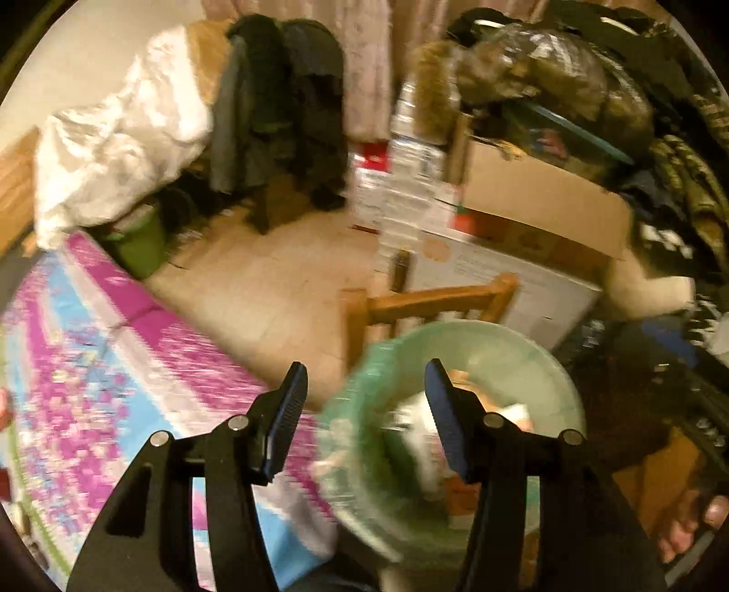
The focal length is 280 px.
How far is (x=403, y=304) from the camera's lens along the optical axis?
1.096ft

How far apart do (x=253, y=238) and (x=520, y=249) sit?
117.4 centimetres

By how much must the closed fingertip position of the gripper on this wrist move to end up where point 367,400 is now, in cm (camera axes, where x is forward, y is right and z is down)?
(11.5, 0.0, 5.6)

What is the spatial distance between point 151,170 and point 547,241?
55.21 inches

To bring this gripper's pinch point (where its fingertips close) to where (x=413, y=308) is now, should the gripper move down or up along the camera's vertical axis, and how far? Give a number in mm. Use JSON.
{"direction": "up", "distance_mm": 25}

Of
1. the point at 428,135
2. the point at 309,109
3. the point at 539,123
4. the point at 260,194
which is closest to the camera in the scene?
the point at 539,123

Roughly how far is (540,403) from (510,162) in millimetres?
412

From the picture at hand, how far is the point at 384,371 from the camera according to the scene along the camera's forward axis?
0.252 meters

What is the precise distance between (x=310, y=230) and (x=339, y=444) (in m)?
1.250

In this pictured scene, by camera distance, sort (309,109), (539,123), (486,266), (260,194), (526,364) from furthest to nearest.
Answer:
(260,194), (309,109), (486,266), (539,123), (526,364)

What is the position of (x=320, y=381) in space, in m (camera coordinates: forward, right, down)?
(0.835, -0.147, 0.248)

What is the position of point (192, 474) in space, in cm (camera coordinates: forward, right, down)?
(5.9, -5.2, 5.2)

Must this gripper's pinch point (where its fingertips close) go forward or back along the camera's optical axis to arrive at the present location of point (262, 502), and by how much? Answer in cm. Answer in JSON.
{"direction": "forward", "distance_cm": 5.2}

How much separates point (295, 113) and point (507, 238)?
33.66 inches

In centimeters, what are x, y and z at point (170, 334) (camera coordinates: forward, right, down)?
(29.6, -25.6, 4.4)

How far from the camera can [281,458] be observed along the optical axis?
0.072 m

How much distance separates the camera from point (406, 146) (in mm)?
758

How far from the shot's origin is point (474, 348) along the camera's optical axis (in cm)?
33.0

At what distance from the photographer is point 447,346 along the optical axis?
0.323 meters

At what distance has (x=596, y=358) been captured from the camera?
54.2cm

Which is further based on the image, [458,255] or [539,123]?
[458,255]

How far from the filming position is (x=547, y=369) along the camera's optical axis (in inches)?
10.86

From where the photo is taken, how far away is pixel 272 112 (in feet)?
2.587

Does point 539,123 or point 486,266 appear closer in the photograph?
point 539,123

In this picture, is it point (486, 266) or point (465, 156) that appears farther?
point (486, 266)

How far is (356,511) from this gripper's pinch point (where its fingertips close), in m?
0.154

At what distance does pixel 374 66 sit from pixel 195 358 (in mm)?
1097
